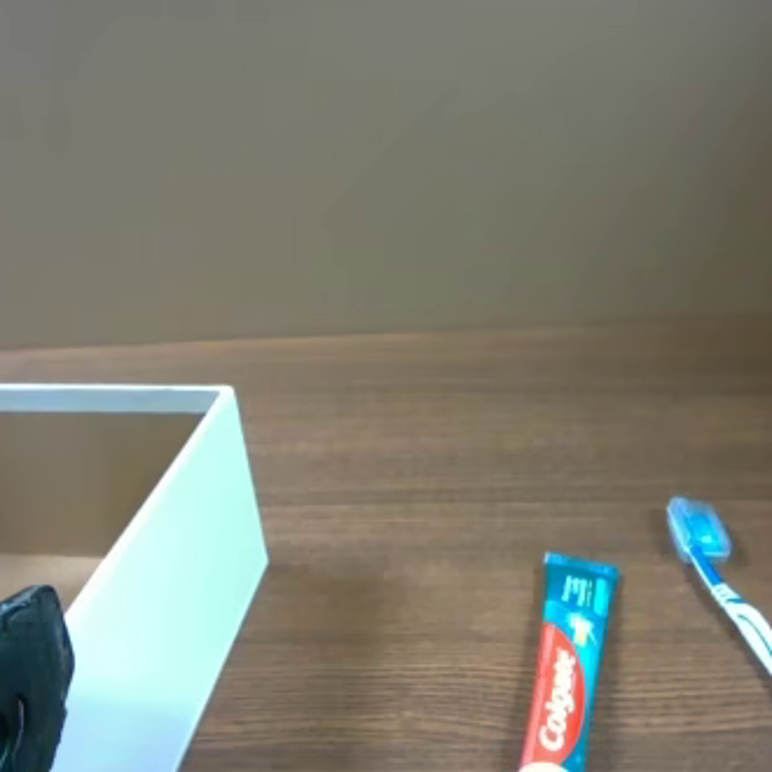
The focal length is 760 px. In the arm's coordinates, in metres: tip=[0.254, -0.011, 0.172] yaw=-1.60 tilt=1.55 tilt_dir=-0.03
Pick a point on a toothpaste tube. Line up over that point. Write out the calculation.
Toothpaste tube: pixel (581, 581)
Where the gripper would land: below the image
Error right in the image: about 0.051 m
Error up in the image: about 0.198 m
Image right, in the arm's axes = (cos(yaw), sin(yaw)) = (cos(-1.60), sin(-1.60)) = (-0.029, -1.000)
Image up, in the arm's axes = (-sin(yaw), cos(yaw)) = (1.000, -0.029)
Move = error right * image right + error up * image up = 0.051 * (-0.029, -1.000) + 0.198 * (1.000, -0.029) = (0.197, -0.057) m
Goal = tip + move = (0.254, -0.011) + (0.197, -0.057) = (0.451, -0.068) m
Distance to move = sqrt(0.197^2 + (-0.057)^2) = 0.205 m
Lined up before the move (within 0.02 m)? 0.205 >= 0.02, so no
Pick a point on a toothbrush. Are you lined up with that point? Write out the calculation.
Toothbrush: pixel (700, 536)
Where the gripper would land: below the image
Error right in the image: about 0.114 m
Error up in the image: about 0.226 m
Image right, in the arm's axes = (cos(yaw), sin(yaw)) = (cos(-1.60), sin(-1.60)) = (-0.029, -1.000)
Image up, in the arm's axes = (-sin(yaw), cos(yaw)) = (1.000, -0.029)
Move = error right * image right + error up * image up = 0.114 * (-0.029, -1.000) + 0.226 * (1.000, -0.029) = (0.223, -0.121) m
Goal = tip + move = (0.254, -0.011) + (0.223, -0.121) = (0.477, -0.132) m
Distance to move = sqrt(0.223^2 + (-0.121)^2) = 0.254 m
Lined up (within 0.02 m)? 0.254 >= 0.02, so no
